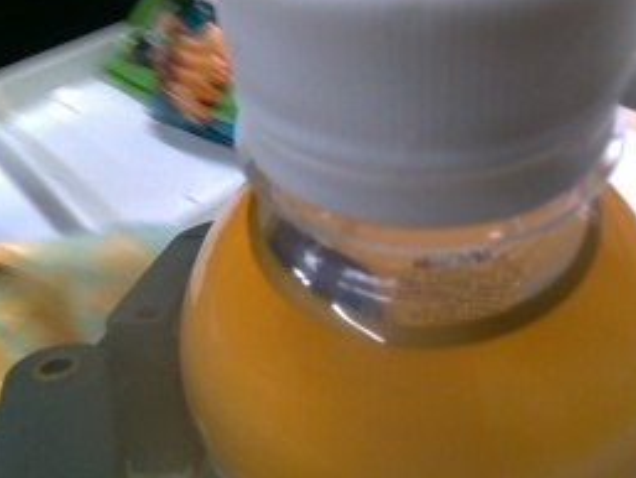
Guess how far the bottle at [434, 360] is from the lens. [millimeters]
57 millimeters
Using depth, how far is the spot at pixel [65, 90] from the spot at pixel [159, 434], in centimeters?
54.9 centimeters
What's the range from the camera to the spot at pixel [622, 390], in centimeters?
5.9 centimeters
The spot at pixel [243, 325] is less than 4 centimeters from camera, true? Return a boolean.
false
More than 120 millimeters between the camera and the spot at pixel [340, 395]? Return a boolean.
false
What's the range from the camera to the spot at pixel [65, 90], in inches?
21.5 inches
